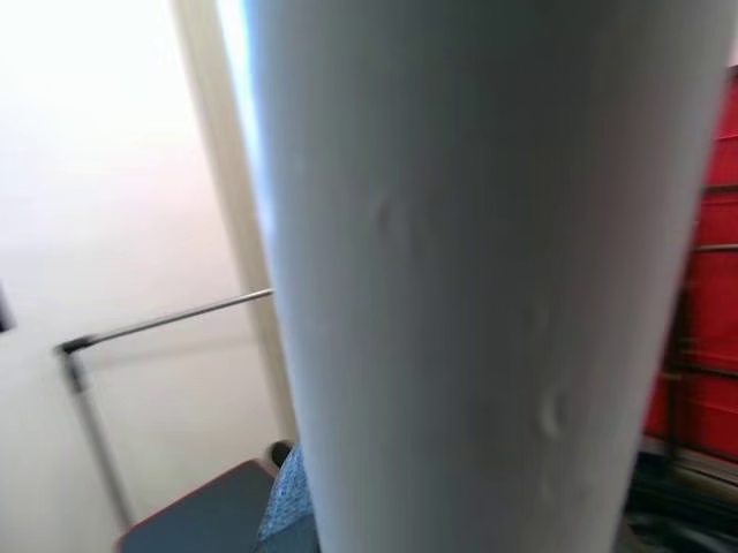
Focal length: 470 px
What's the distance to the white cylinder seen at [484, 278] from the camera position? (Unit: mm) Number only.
62
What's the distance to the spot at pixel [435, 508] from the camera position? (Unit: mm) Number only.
76
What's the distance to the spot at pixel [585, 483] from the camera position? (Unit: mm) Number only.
77
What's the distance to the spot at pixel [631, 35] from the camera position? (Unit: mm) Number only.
52
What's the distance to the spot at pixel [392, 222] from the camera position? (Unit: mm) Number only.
62
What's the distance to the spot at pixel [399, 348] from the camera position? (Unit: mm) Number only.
68
